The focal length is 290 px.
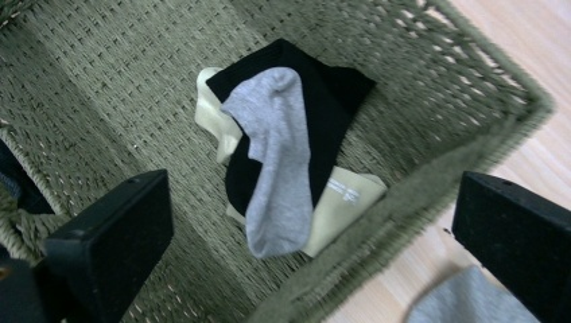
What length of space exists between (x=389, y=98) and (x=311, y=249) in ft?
0.492

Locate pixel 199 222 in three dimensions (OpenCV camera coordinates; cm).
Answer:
(-7.7, 5.6, 26.4)

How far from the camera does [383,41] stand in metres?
0.213

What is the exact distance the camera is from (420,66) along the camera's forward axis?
19.9 centimetres

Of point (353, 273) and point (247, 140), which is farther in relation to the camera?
point (247, 140)

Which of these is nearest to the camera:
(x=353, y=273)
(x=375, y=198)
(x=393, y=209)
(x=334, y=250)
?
(x=353, y=273)

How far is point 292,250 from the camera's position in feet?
0.723

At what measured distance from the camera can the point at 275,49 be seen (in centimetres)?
25.5

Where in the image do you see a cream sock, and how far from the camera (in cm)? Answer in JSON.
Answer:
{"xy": [341, 207], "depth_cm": 23.7}

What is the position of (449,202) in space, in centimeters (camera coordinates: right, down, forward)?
(7.9, 2.0, 14.1)

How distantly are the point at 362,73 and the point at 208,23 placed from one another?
0.524 feet

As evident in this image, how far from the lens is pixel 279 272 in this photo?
0.254 meters

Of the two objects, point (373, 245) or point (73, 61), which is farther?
point (73, 61)

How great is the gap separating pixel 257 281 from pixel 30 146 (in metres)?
0.211

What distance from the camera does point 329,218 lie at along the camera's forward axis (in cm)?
23.6

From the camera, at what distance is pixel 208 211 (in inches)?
10.41

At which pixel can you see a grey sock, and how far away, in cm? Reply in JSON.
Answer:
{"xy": [276, 155], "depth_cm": 20.4}

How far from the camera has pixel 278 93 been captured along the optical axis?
0.221m

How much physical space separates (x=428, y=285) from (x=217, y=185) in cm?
20.5
